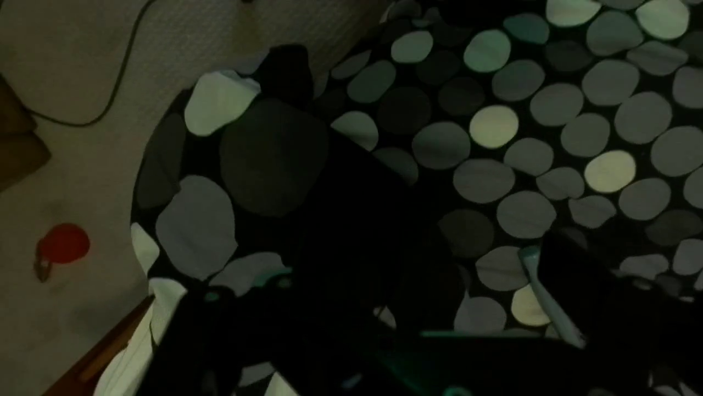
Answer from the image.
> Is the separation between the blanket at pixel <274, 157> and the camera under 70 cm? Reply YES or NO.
YES
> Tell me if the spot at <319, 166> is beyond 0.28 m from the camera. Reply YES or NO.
YES
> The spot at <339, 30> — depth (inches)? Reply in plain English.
Seen from the camera, the spot at <339, 30> lies at a depth of 45.7 in.
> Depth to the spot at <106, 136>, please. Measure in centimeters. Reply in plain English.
The distance from the camera to the spot at <106, 136> is 115.2 cm.
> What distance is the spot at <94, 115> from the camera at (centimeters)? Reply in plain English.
The z-distance from the camera to the spot at <94, 115> is 117.6 cm.
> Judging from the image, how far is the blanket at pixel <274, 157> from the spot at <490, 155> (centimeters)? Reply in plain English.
Taking depth into account, the blanket at pixel <274, 157> and the spot at <490, 155> are 20.9 cm apart.
